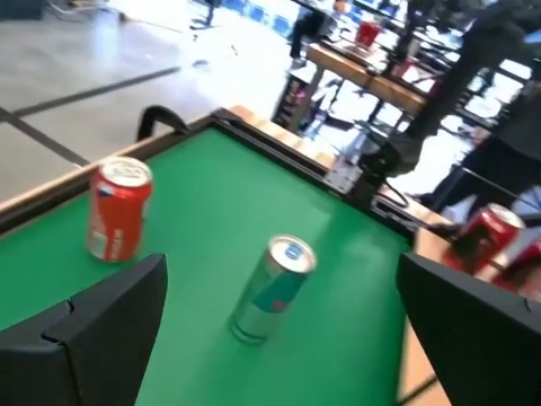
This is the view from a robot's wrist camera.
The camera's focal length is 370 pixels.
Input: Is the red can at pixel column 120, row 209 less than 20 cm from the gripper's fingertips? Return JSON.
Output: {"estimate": false}
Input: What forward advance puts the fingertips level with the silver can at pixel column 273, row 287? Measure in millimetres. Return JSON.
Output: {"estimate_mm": 226}
